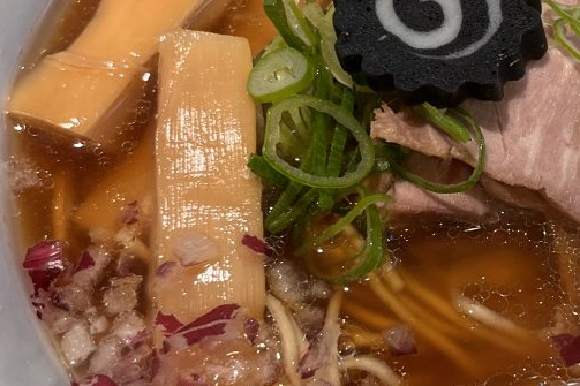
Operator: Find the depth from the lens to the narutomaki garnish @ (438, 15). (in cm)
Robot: 23.5
